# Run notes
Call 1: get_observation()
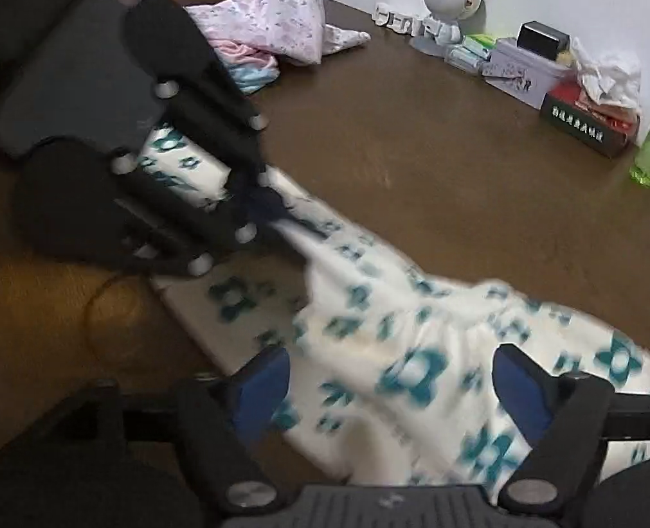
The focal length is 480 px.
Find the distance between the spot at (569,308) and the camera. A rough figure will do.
Roughly 12in
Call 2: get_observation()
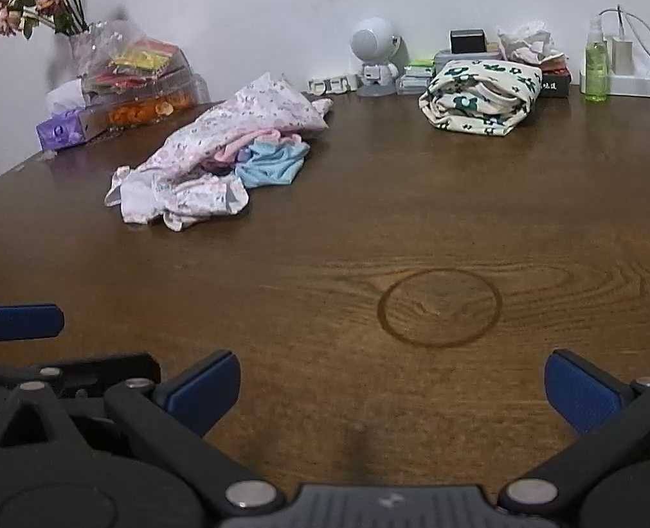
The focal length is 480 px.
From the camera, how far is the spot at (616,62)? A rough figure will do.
Roughly 23in
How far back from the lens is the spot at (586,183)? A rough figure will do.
Roughly 15in
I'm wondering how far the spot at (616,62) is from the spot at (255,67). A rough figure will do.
Roughly 27in
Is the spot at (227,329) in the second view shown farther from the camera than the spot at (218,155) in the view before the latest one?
Yes
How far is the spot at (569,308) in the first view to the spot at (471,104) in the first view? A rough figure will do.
Roughly 12in
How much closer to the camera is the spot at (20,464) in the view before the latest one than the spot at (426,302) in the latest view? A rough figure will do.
9in
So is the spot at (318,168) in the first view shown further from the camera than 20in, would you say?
No
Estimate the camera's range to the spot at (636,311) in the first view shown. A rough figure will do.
Roughly 12in
